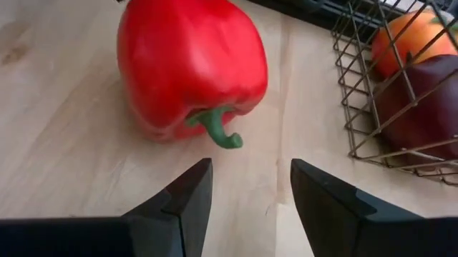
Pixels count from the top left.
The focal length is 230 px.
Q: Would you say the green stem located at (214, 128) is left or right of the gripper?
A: left
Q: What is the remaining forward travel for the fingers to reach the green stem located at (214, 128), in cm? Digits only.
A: 1.0
